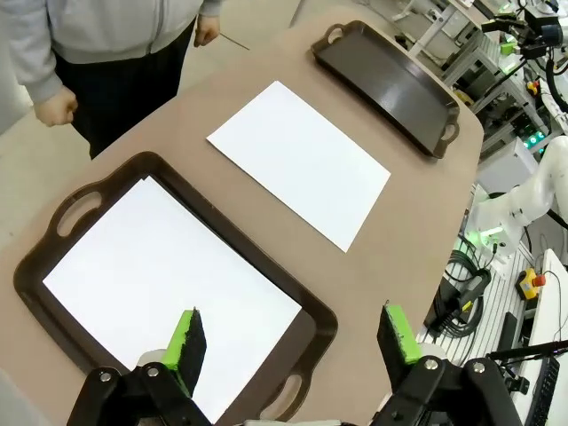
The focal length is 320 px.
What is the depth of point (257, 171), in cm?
51.5
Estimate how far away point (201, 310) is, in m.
0.40
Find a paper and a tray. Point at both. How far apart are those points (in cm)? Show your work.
Paper: at (279, 139), depth: about 55.3 cm
Tray: at (351, 51), depth: about 73.0 cm
Offset in the image plane: about 33.9 cm
Depth offset = 73.0 - 55.3 = 17.7 cm
Distance = sqrt(offset in the image plane^2 + depth offset^2) = sqrt(33.9^2 + 17.7^2) = 38.2 cm
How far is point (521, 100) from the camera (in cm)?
160.9
